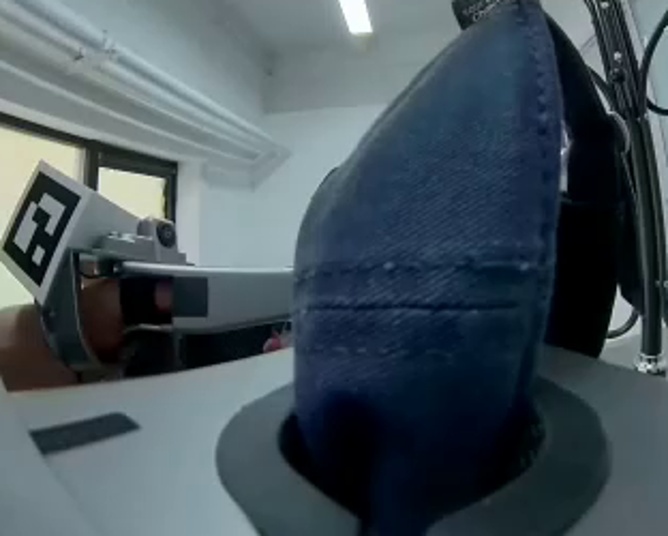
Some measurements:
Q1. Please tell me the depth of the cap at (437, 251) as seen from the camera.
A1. 0.06 m

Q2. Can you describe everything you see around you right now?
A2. A dark blue denim item with stitched seams fills the middle of the view, sitting at a dark oval opening in a pale grey surface. To the left, an arm is strapped into a pale device carrying a black-and-white square marker and a small camera. Behind are white walls, white pipes, a dark-framed window, a lit ceiling light and a black upright post on the right.

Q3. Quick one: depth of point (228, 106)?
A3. 2.99 m

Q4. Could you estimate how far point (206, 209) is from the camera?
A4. 3.08 m

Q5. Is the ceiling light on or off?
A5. On

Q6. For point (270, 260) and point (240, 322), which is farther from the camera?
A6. Point (270, 260)

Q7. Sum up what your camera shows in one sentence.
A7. A dark blue denim item is seen up close in front of a pale grey gripper-like surface, with a similar device bearing a square marker worn on an arm at the left of a white room.

